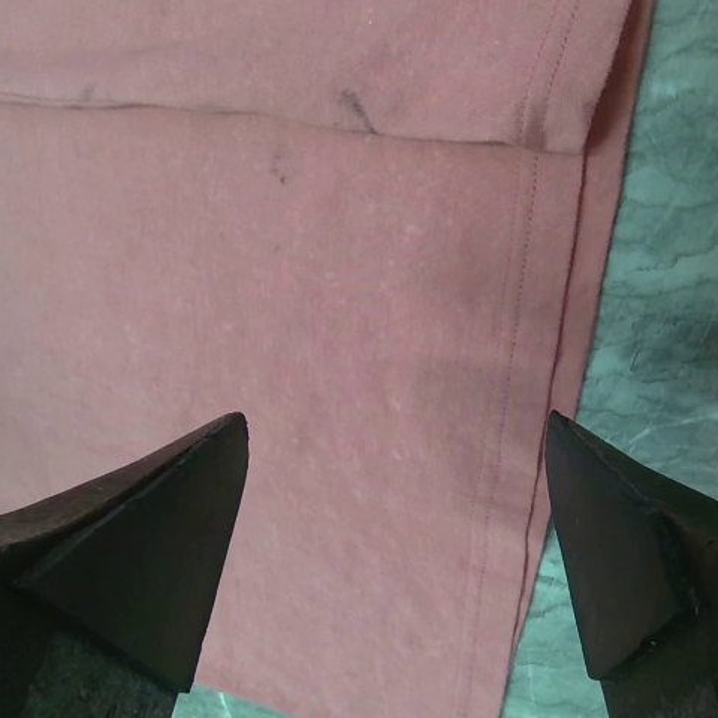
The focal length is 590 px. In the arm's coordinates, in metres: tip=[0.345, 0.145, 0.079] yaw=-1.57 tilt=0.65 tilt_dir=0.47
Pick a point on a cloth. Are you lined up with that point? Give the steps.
Cloth: pixel (144, 272)
Where the gripper would land if it went straight down: (462, 355)
Gap right in the image ≈ -0.135 m
Gap up in the image ≈ 0.023 m
Image right, in the arm's axes = (cos(yaw), sin(yaw)) = (cos(-1.57), sin(-1.57)) = (0.001, -1.000)
Image up, in the arm's axes = (-sin(yaw), cos(yaw)) = (1.000, 0.001)
Move = gap right · image right + gap up · image up = -0.135 · (0.001, -1.000) + 0.023 · (1.000, 0.001) = (0.023, 0.135) m
Goal = tip + move = (0.345, 0.145) + (0.023, 0.135) = (0.368, 0.280) m
Length of the move = √(0.023² + 0.135²) = 0.137 m
Lined up (within 0.02 m)? 0.137 ≥ 0.02, so no
